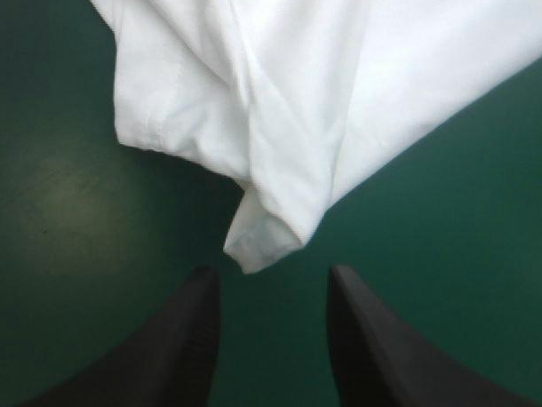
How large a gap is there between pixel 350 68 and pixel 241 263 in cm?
8.4

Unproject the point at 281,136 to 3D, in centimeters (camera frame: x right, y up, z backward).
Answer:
(0.3, 2.1, -13.4)

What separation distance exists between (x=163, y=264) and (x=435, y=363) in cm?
13.8

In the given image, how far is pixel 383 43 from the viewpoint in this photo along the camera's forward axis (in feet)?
0.542

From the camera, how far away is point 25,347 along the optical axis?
0.197 metres

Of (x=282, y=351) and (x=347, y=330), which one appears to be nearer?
(x=347, y=330)

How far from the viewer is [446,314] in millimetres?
213

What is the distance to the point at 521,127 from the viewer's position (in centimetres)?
18.9

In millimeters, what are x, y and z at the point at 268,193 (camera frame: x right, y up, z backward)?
(-1, 3, -134)

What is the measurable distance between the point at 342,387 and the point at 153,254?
110mm

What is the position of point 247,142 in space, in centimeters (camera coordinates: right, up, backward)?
(-0.8, 1.9, -13.9)

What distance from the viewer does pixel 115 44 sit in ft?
0.539

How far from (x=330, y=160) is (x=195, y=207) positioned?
0.225 ft

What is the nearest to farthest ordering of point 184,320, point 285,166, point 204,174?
1. point 184,320
2. point 285,166
3. point 204,174

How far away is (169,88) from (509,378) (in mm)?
214

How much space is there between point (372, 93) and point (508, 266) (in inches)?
4.32

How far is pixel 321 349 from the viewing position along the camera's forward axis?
0.213 m

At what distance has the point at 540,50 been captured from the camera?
0.174m

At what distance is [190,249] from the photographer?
0.191 metres

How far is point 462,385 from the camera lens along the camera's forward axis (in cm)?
6.8

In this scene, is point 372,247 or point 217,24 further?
point 372,247

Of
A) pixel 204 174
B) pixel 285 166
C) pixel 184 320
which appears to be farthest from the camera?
pixel 204 174

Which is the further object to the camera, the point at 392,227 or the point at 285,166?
the point at 392,227
